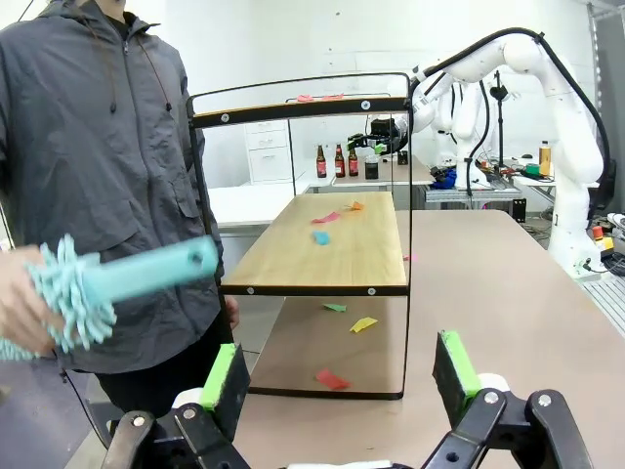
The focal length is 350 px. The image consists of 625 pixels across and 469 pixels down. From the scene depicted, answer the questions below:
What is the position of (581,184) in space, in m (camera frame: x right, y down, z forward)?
(0.723, -0.154, 0.766)

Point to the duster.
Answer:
[107, 288]

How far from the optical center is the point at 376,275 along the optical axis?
367mm

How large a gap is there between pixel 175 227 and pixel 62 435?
1.440 metres

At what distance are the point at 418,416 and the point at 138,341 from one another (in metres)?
0.414

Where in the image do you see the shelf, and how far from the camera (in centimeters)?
(321, 243), 45.8 centimeters

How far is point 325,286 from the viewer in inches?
14.00

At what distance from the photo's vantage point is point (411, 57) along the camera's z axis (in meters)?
2.947

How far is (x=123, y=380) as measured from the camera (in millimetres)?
521

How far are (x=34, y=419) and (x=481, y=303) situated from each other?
1.953m

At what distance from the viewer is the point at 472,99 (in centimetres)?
187.5

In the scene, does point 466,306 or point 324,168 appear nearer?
point 466,306

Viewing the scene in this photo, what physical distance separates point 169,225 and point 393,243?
33.2 cm

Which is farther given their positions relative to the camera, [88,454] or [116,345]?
[88,454]

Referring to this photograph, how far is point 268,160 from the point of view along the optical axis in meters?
2.148

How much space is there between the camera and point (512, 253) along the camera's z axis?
2.444 ft

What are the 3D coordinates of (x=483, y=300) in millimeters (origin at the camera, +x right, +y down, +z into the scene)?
(300, 107, 581)

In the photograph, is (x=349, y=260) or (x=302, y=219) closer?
(x=349, y=260)

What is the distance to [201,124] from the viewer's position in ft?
1.015
